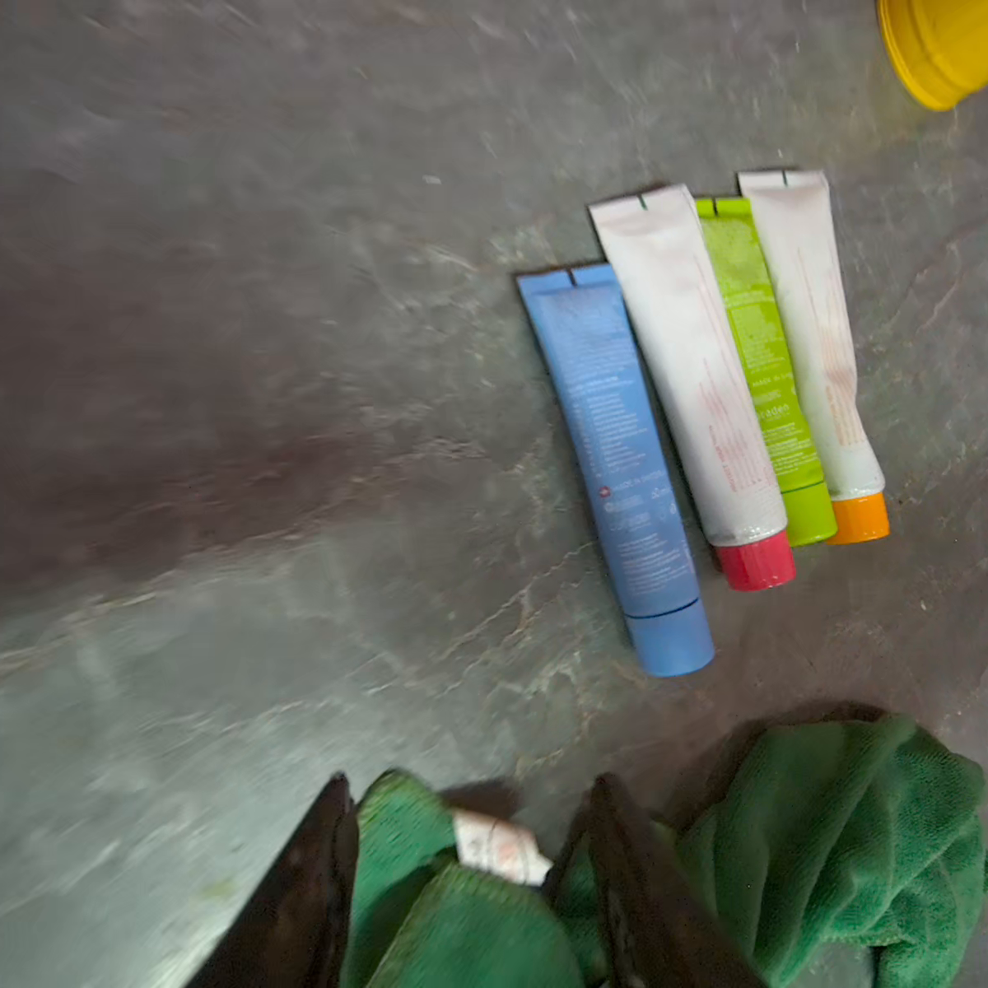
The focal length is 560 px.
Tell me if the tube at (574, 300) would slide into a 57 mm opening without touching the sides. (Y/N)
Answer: Y
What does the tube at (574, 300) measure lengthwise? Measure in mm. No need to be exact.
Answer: 152 mm
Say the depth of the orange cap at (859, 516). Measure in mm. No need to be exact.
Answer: 252 mm
